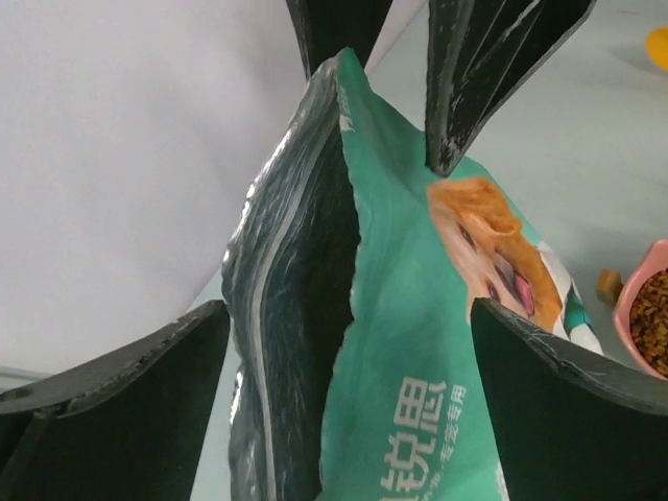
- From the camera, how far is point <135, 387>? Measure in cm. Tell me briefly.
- From the lens, point <135, 387> is about 8.7 centimetres away.
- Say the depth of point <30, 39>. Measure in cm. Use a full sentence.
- From where the picture was taken, point <30, 39> is about 48.8 centimetres away.
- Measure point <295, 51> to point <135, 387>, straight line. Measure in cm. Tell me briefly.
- The estimated distance from point <135, 387> to point <295, 51> is 65.8 centimetres.
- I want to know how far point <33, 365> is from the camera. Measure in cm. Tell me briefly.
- Measured from the camera, point <33, 365> is 68.1 centimetres away.
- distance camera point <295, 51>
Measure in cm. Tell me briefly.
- From the lens, point <295, 51> is about 66.2 centimetres away.
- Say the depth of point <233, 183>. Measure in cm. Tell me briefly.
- The scene depth at point <233, 183> is 71.5 centimetres.
